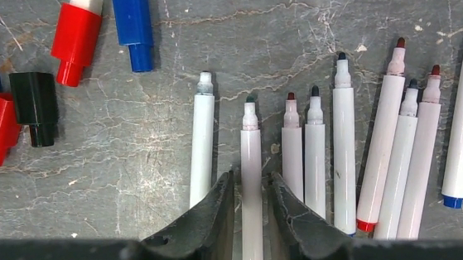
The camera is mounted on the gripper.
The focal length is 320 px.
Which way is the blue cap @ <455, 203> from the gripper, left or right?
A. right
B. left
A

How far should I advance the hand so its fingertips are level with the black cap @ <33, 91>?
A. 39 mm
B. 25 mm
B

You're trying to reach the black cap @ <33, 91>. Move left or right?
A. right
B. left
B

